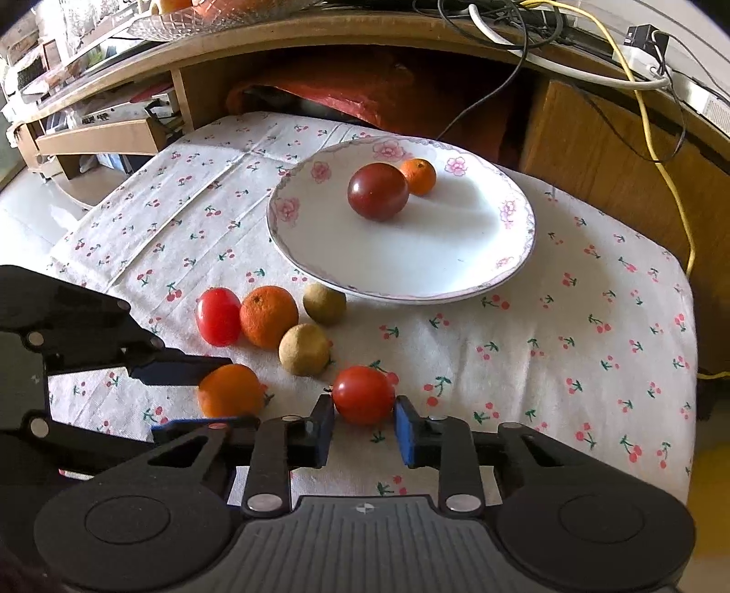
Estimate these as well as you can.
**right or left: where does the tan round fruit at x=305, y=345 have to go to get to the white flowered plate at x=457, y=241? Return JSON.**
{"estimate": "right"}

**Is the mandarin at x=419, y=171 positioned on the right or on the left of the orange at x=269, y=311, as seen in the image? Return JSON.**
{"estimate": "right"}

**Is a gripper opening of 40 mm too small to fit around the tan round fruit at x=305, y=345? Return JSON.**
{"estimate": false}

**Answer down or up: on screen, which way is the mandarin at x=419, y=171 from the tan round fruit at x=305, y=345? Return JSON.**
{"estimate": "up"}

